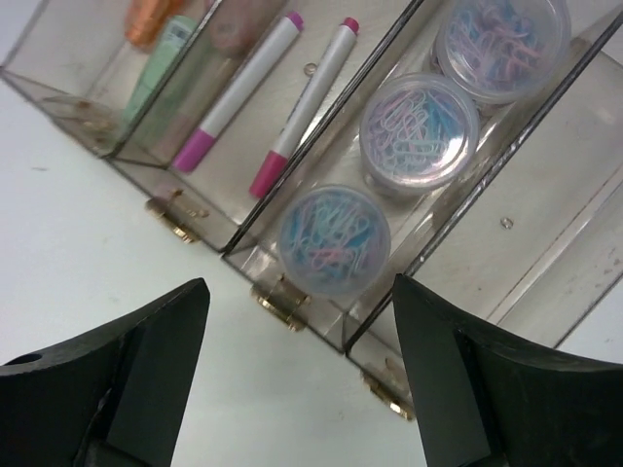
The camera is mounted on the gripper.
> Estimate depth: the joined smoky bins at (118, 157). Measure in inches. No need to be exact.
8 in.
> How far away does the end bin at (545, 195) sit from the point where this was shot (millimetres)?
237 mm.
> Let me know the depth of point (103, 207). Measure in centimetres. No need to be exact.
27 cm.
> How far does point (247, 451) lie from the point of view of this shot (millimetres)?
269 mm.
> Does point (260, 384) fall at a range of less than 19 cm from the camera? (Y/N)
N.
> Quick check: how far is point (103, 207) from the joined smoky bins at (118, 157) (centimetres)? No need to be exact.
8 cm.
